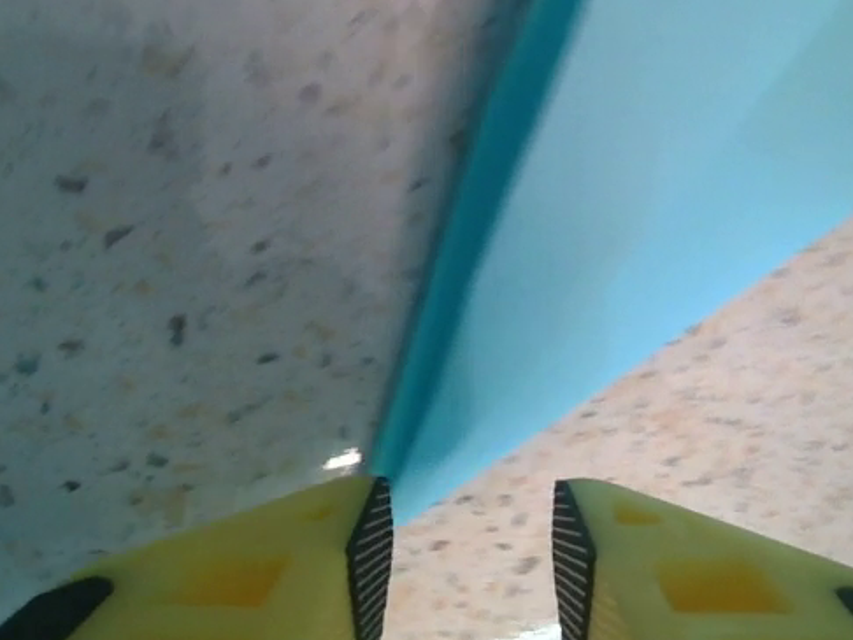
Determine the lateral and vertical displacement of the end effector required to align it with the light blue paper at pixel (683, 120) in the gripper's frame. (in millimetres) Right 38 millimetres; up 39 millimetres
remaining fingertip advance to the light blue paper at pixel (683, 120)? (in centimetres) 5.5 centimetres
